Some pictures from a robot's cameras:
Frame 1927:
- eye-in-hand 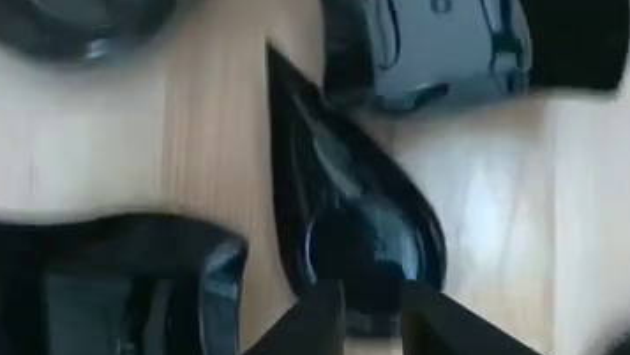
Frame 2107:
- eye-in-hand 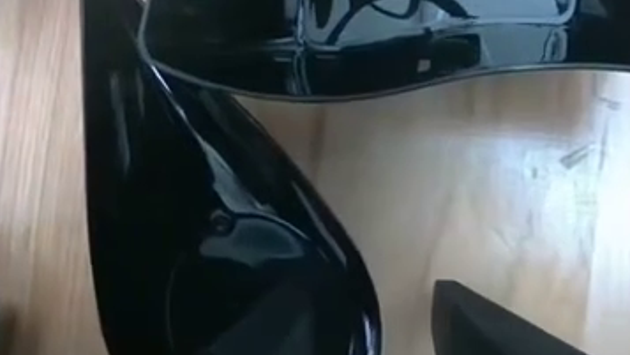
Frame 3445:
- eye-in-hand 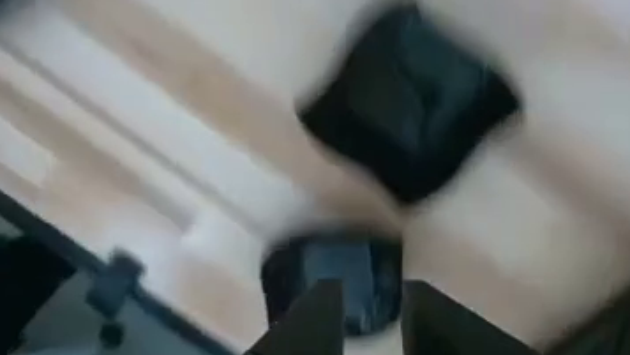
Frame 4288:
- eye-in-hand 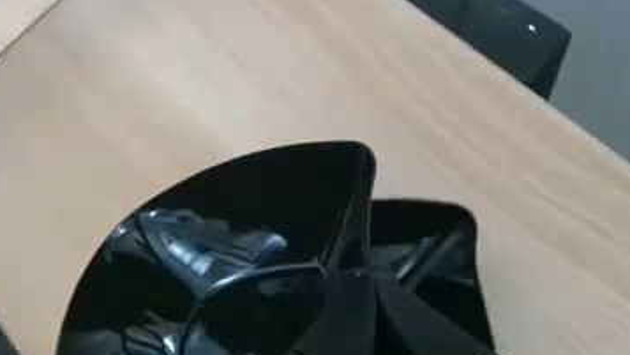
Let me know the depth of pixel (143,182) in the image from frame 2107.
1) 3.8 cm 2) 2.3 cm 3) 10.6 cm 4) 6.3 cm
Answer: 3
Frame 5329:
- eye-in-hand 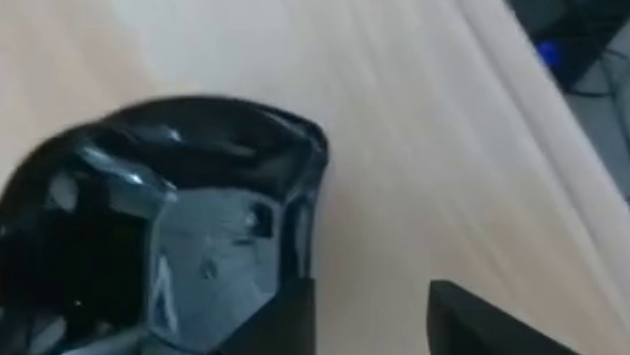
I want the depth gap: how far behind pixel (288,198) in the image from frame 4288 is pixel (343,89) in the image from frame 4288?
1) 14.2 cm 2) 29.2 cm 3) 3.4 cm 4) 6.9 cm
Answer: 4
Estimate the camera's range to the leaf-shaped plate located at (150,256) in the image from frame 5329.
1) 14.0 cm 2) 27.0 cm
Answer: 1
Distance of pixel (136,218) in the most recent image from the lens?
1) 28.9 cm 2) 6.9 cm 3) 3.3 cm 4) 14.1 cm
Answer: 4
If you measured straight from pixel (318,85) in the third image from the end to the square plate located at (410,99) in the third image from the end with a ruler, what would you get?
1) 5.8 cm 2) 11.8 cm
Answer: 1
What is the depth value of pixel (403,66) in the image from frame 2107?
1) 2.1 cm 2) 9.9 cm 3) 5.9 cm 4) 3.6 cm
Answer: 2
